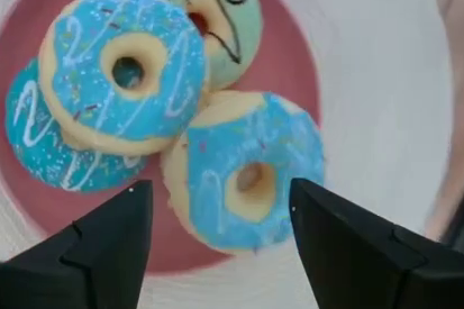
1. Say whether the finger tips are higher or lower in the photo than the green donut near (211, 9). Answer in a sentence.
The finger tips are lower in the photo.
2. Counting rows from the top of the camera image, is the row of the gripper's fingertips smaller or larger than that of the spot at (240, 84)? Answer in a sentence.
The row number is larger for the gripper's fingertips.
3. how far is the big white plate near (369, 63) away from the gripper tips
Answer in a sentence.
The gap from the gripper tips to the big white plate near (369, 63) is around 22.5 cm.
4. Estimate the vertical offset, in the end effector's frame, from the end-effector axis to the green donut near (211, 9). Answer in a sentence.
Aligning the fingers with the green donut near (211, 9), as seen in the wrist camera, takes a vertical move of 5.1 cm up.
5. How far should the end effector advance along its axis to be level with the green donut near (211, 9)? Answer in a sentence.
Counting only the direction the gripper points, the green donut near (211, 9) is ahead of the jaw tips by 12.6 cm.
